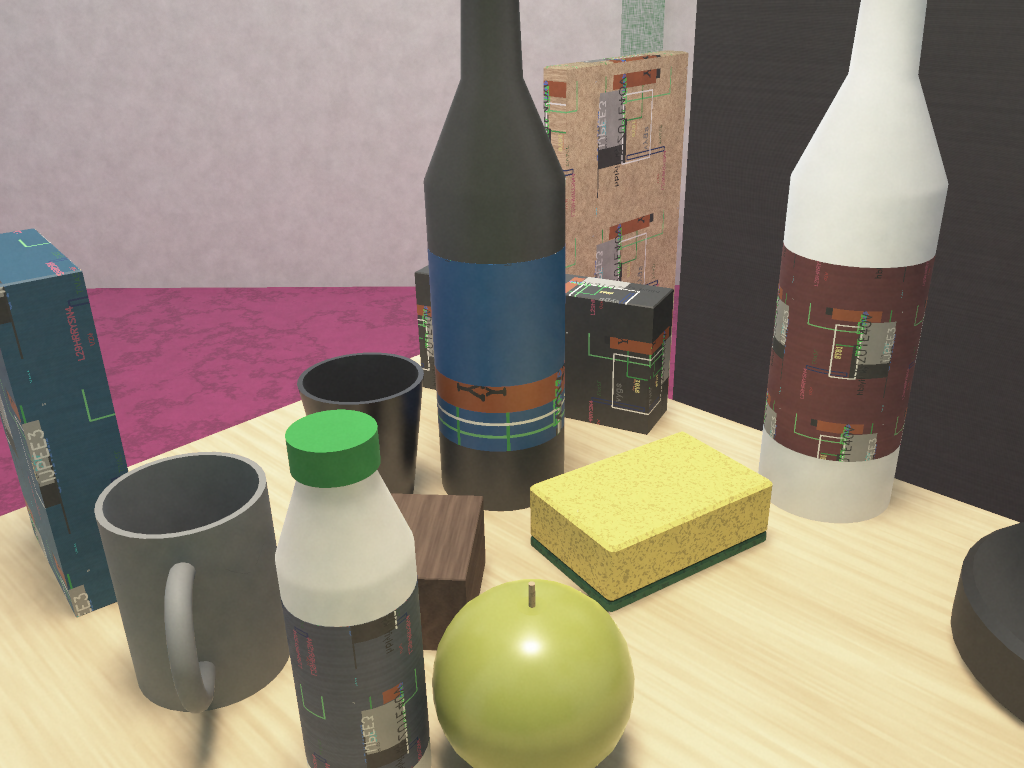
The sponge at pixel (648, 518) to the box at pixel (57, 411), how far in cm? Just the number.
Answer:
28.2
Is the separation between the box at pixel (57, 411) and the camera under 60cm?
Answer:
yes
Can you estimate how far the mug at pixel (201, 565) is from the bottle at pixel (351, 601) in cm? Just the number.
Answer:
9.6
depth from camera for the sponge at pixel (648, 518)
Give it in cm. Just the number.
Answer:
44.8
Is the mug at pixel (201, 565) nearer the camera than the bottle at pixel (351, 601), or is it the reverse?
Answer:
bottle
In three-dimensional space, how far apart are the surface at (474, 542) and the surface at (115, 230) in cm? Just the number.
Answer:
381.0
